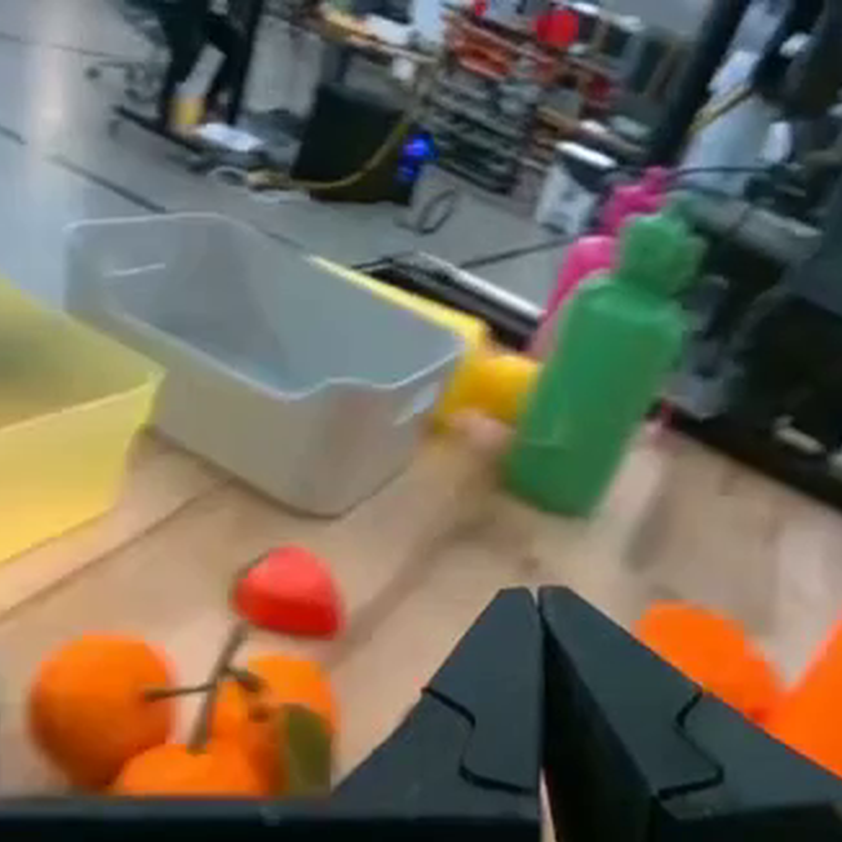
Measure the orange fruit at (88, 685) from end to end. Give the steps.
Physical size ≈ 3.9 cm
Edges: (61, 648), (138, 752)
Apparent size = √((138 - 61)² + (752 - 648)²) = 129 px
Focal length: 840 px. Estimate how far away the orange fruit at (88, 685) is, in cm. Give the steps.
Depth = focal length · physical size / apparent size = 840 · 3.9 / 129 = 25.4 cm
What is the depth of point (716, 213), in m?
1.04
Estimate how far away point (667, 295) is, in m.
0.47
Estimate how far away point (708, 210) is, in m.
1.05
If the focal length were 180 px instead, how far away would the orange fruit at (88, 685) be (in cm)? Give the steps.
Depth = focal length · physical size / apparent size = 180 · 3.9 / 129 = 5.4 cm
